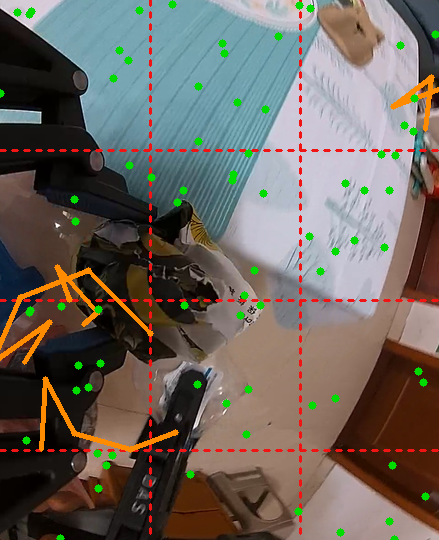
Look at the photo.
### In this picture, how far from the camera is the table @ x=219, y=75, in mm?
200mm or so.

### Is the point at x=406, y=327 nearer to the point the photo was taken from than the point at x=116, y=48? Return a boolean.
false

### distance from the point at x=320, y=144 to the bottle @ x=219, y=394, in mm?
Just about 254mm.

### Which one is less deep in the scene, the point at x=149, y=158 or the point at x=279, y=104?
That would be the point at x=149, y=158.

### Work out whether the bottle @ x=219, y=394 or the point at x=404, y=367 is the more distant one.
The point at x=404, y=367 is further.

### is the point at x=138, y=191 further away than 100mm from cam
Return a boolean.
true

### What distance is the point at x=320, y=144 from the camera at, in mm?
Maybe 258mm.

